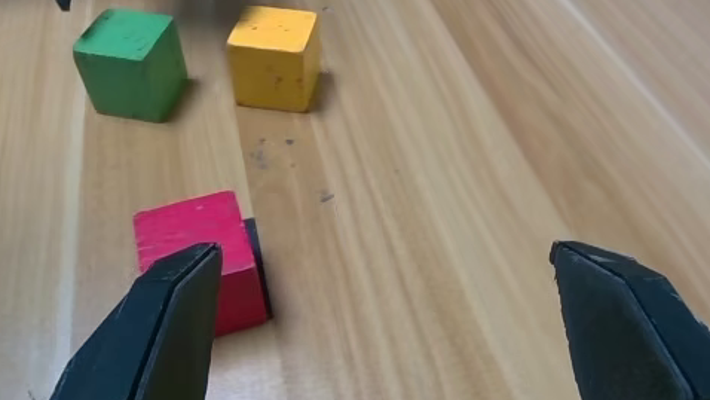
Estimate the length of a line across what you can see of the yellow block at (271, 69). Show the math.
True size ≈ 5.1 cm
Edges: (268, 107), (278, 9)
Size in pixels = sqrt((278 - 268)^2 + (107 - 9)^2) = 99 px
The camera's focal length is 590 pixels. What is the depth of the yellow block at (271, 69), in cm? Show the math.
Distance from the camera = focal length * true size / size in pixels = 590 * 5.1 / 99 = 30.4 cm
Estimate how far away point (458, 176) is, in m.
0.29
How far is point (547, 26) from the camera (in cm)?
36.6
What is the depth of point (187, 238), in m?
0.21
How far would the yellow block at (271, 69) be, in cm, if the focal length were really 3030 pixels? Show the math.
Distance from the camera = focal length * true size / size in pixels = 3030 * 5.1 / 99 = 156.1 cm
